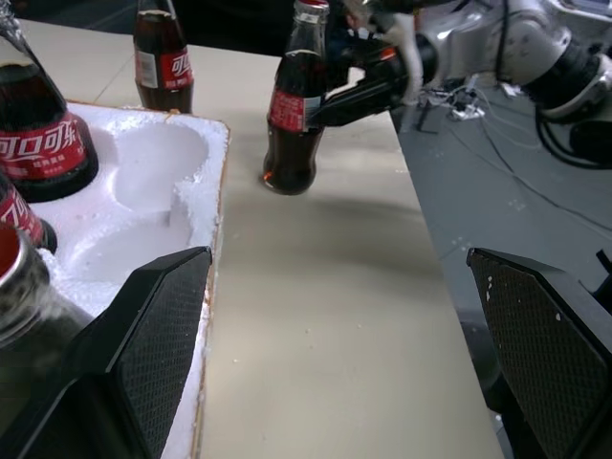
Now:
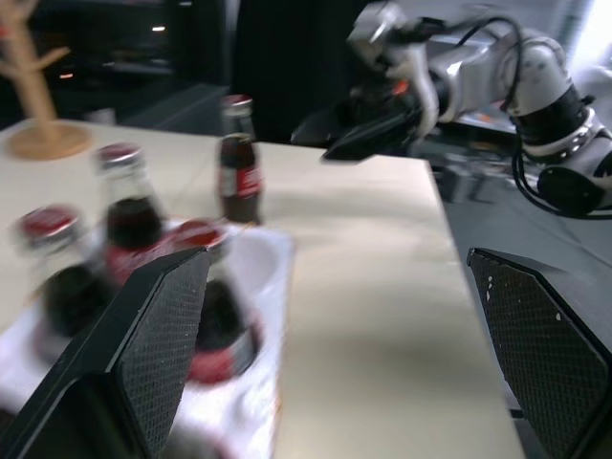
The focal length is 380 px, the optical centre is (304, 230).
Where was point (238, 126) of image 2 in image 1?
[156, 2]
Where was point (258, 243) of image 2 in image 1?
[185, 130]
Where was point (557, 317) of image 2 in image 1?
on the gripper
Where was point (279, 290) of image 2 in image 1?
[209, 180]
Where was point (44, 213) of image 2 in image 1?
out of view
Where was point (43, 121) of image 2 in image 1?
out of view
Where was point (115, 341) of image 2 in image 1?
on the gripper
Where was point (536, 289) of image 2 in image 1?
on the gripper
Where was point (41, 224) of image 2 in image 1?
out of view
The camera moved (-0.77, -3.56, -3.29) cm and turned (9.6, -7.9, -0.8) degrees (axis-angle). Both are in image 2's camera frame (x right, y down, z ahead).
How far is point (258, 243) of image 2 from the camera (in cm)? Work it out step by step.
In image 1: (185, 130)
Lens distortion: small
With the camera's turn undone = (185, 130) rotated by (-9.6, 7.9, 0.8) degrees = (244, 197)
Parallax in y = 197 - 243 = -46 px
Pixels from centre = 197 - 230 = -33 px
Depth = (focal length × move down - pixels from centre × move ahead) / parallax = (380 × (-3.56) - (-33) × (-3.29)) / (-46) = (-1352.8 - 108.57) / (-46) = -1461.37 / (-46) = 31.8 cm
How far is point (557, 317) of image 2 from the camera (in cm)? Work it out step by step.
In image 1: it moves with the camera, so can't triangulate
Depth ≈ 6.7 cm
